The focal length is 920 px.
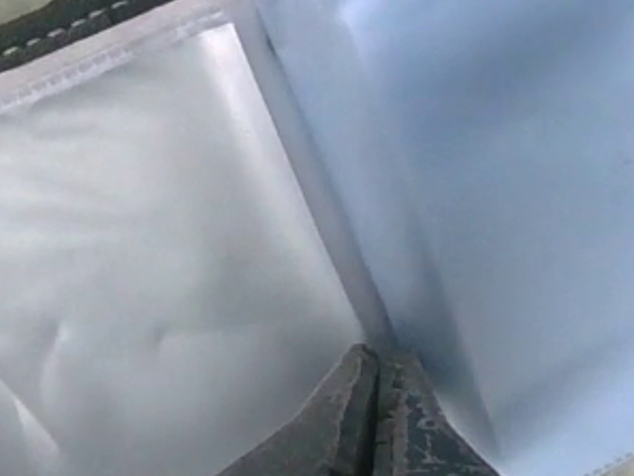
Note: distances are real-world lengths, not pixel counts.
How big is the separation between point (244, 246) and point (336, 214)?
14 mm

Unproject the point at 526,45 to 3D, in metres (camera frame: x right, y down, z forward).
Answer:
(0.030, -0.027, 0.129)

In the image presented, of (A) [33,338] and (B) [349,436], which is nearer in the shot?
(B) [349,436]

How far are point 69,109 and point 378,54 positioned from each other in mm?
43

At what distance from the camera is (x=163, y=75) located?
131 millimetres

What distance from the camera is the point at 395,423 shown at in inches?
4.22

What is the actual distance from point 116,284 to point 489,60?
62 millimetres

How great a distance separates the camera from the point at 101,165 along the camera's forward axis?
132 millimetres

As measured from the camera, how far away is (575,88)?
0.131 meters

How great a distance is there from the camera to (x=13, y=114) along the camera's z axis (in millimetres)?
129

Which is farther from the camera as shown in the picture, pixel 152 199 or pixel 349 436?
pixel 152 199

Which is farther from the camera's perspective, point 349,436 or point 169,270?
point 169,270

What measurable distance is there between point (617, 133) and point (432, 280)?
3.5 centimetres

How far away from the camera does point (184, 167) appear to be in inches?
5.29

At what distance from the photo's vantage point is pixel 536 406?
14.4 centimetres

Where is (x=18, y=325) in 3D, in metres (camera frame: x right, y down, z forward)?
(-0.042, 0.013, 0.136)

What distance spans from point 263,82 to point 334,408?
0.048 meters

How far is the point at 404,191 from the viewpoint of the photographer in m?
0.133

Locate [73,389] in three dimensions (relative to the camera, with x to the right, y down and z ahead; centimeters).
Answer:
(-3.5, 2.2, 14.0)

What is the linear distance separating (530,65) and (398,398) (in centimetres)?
5.1

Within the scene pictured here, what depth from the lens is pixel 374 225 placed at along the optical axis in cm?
13.6
